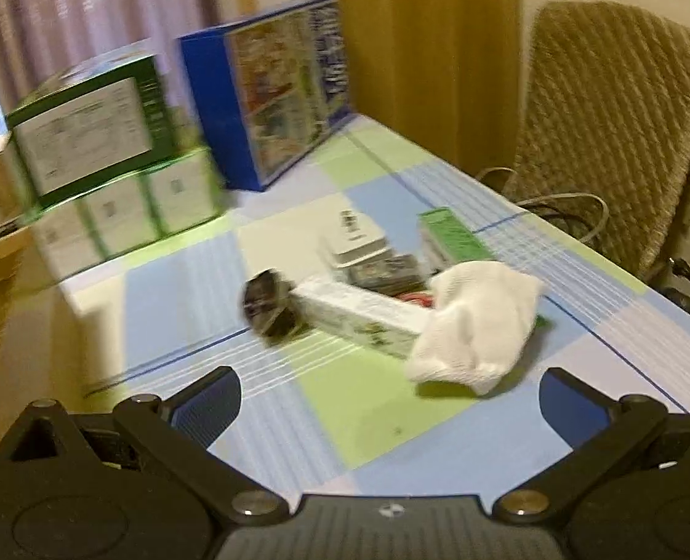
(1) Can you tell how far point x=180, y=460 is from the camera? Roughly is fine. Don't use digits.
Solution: Three inches
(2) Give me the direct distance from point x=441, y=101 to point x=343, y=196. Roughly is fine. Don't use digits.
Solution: Nineteen inches
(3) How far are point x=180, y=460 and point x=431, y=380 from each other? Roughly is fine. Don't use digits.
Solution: Ten inches
